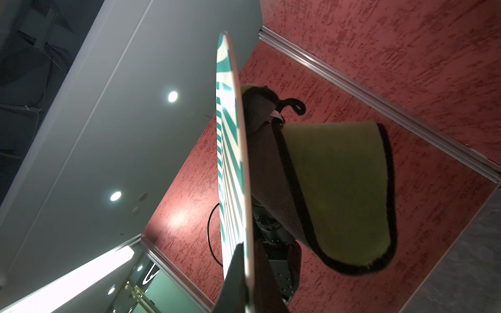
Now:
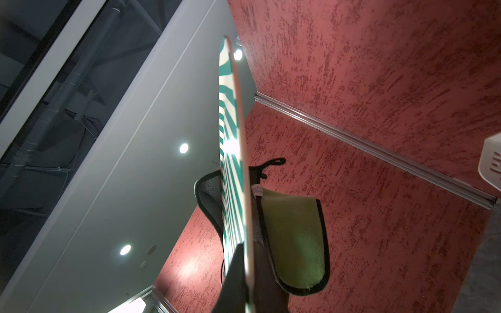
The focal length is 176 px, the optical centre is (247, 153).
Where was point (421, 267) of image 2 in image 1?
[412, 232]
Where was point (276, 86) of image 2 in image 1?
[289, 18]
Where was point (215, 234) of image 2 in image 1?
[206, 190]
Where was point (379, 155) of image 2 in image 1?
[395, 118]
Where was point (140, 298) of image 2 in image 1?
[128, 246]
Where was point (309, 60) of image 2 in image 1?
out of view
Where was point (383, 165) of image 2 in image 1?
[397, 129]
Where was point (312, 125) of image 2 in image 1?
[325, 75]
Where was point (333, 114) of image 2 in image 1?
[356, 61]
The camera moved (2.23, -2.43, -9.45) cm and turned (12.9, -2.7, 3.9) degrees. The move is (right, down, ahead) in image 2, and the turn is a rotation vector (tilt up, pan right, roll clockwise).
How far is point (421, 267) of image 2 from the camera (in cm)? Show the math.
In image 1: (412, 232)
Lens distortion: small, but non-square pixels can throw off triangulation
Estimated depth ≈ 62.8 cm
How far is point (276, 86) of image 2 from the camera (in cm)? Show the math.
In image 1: (289, 18)
Lens distortion: small, but non-square pixels can throw off triangulation
Estimated depth ≈ 75.4 cm
